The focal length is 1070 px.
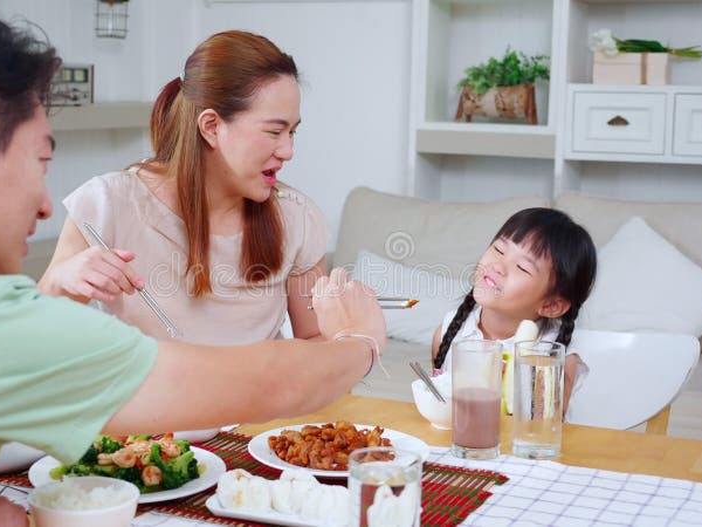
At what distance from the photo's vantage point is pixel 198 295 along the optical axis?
7.06ft

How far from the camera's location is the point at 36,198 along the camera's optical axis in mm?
1026

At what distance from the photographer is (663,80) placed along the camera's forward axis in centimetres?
372

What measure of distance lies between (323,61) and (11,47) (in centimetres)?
351

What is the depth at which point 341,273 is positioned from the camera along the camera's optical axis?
4.69 feet

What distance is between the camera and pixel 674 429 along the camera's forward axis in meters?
2.51

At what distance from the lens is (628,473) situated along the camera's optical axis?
4.89 feet

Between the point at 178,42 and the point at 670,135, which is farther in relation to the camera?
the point at 178,42

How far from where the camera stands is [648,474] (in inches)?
58.7

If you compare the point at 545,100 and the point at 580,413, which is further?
the point at 545,100

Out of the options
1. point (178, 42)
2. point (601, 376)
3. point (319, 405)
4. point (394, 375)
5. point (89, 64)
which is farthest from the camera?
point (178, 42)

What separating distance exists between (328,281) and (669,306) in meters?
2.14

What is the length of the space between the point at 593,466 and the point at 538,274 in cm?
80

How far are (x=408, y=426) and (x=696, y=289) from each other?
1910mm

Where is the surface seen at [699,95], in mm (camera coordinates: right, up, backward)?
(1174, 567, -3635)

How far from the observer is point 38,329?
0.88 metres

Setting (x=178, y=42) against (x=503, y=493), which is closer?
(x=503, y=493)

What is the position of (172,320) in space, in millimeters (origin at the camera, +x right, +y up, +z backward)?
(-359, -114, -2145)

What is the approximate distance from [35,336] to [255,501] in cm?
45

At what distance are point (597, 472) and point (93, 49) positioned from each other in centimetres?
316

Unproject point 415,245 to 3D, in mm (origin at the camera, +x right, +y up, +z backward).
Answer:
(231, 65, -3811)

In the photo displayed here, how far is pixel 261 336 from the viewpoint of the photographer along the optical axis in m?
2.28

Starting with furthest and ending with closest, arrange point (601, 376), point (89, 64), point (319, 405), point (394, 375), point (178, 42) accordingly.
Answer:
point (178, 42) > point (89, 64) > point (394, 375) > point (601, 376) > point (319, 405)
